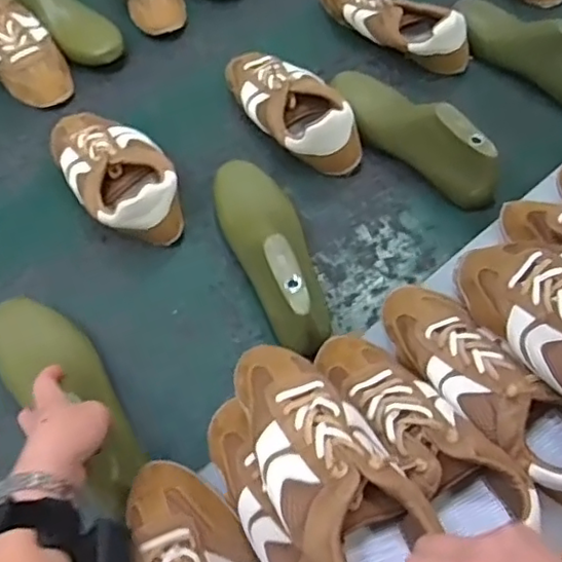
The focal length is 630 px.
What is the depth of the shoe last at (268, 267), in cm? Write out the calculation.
Edges: (227, 162), (320, 346)
Actual size parallel to the image plane ≈ 21.1 cm
Size in pixels = √((320 - 227)² + (346 - 162)²) = 206 px
Distance from the camera = focal length × actual size / size in pixels = 630 × 21.1 / 206 = 64.5 cm
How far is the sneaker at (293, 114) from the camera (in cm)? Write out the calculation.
Edges: (231, 60), (361, 162)
Actual size parallel to the image plane ≈ 20.0 cm
Size in pixels = √((361 - 231)² + (162 - 60)²) = 165 px
Distance from the camera = focal length × actual size / size in pixels = 630 × 20.0 / 165 = 76.4 cm
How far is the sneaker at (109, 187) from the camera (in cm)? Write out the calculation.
Edges: (50, 152), (179, 200)
Actual size parallel to the image plane ≈ 15.8 cm
Size in pixels = √((179 - 50)² + (200 - 152)²) = 138 px
Distance from the camera = focal length × actual size / size in pixels = 630 × 15.8 / 138 = 72.1 cm
